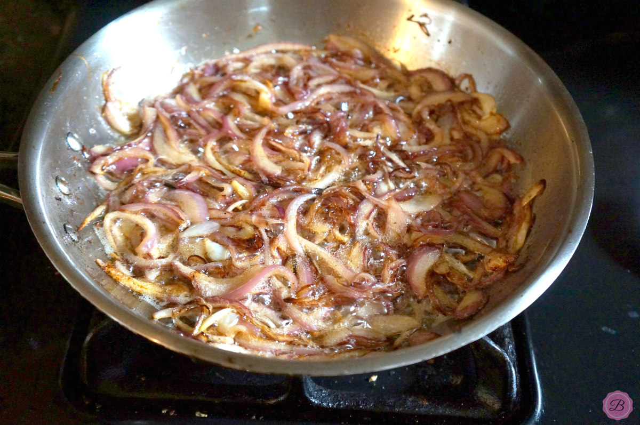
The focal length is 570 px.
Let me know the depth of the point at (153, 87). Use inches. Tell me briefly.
About 15.2 in from the camera.

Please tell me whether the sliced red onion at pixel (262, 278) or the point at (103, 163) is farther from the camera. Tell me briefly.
the point at (103, 163)

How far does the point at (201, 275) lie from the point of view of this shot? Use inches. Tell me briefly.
Maybe 11.3 in.

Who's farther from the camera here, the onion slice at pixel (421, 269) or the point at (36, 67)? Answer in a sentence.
The point at (36, 67) is the farther one.

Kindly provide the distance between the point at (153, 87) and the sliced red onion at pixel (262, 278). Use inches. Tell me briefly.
Close to 7.0 in.

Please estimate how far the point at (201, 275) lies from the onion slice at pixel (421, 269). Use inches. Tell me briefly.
Just about 4.4 in.

